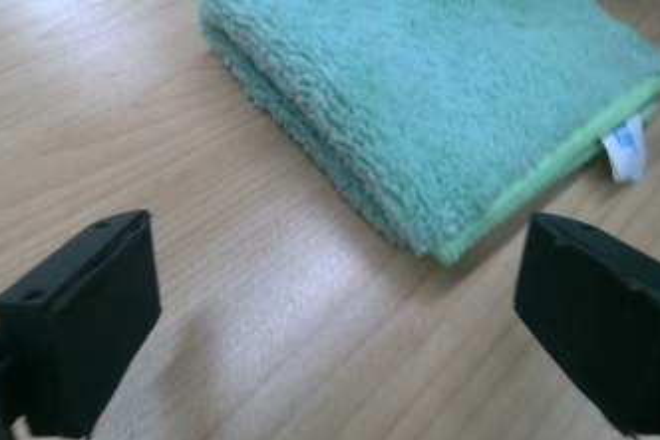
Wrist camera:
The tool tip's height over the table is 2 cm.
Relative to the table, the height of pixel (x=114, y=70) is 0 cm.
